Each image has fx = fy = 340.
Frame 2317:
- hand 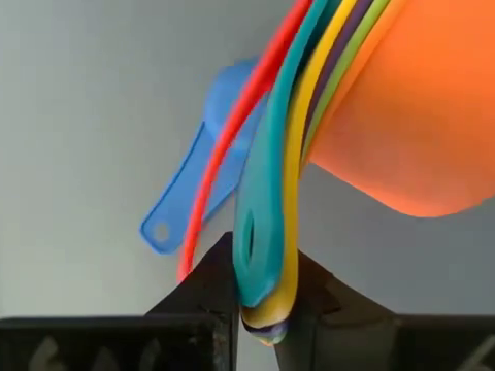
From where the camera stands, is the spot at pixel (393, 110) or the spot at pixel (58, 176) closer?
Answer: The spot at pixel (393, 110)
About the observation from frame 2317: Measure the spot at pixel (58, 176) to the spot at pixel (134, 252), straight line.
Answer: About 0.082 m
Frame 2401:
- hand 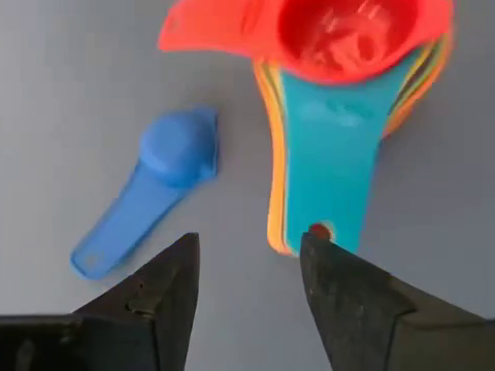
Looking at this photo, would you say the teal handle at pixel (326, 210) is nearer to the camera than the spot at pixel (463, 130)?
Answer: Yes
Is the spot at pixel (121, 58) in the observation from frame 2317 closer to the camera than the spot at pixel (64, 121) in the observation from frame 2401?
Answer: Yes
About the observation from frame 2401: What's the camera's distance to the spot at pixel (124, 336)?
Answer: About 0.045 m
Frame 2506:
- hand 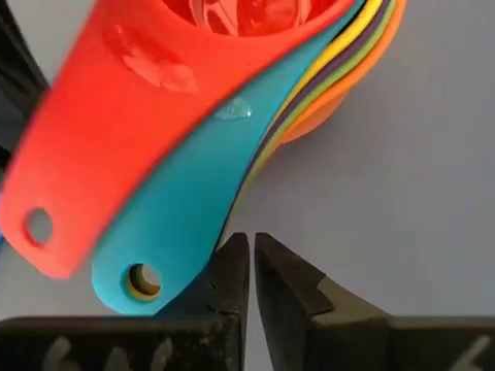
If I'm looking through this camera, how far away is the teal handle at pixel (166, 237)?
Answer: About 0.087 m
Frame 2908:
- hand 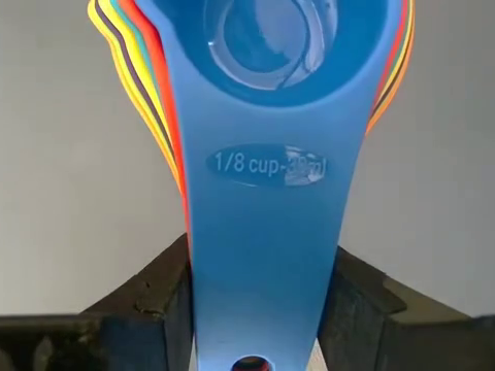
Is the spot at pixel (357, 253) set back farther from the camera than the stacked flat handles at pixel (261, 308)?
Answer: Yes
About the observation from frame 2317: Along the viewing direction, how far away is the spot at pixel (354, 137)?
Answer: About 0.104 m
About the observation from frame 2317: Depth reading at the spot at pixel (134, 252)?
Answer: About 0.219 m
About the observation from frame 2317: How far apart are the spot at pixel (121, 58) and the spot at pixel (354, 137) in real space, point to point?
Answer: About 0.156 m
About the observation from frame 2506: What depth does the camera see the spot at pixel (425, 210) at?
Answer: About 0.141 m
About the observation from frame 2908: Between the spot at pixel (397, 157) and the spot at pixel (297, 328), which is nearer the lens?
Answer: The spot at pixel (297, 328)
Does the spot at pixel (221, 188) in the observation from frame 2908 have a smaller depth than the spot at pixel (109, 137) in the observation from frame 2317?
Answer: Yes
